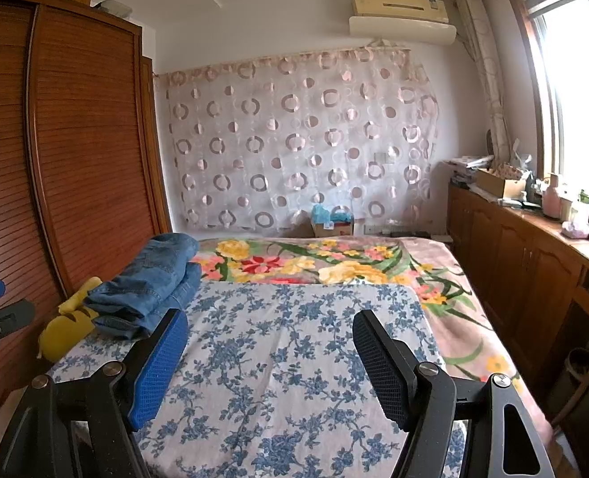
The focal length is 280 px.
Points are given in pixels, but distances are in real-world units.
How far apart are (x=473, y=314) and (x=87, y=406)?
1.092m

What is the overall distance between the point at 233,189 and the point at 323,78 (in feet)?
3.952

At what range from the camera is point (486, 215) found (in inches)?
61.04

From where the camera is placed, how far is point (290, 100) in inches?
79.60

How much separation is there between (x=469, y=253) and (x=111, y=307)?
216.8cm

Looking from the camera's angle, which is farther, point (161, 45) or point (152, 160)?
point (161, 45)

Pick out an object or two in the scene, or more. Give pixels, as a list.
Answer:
- wooden wardrobe (27, 163)

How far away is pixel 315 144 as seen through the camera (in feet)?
6.979

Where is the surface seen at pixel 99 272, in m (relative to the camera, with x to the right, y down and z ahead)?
(-0.813, 0.138, 0.941)

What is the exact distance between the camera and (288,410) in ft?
0.971

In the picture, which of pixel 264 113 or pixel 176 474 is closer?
pixel 176 474

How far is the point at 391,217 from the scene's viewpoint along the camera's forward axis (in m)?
2.226

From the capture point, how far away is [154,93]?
2.029 metres

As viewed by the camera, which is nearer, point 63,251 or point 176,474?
point 176,474

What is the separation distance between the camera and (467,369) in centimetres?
61.3

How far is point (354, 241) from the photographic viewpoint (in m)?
1.570

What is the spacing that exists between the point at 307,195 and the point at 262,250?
0.935 metres

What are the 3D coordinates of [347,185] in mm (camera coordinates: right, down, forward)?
(438, -440, 2221)
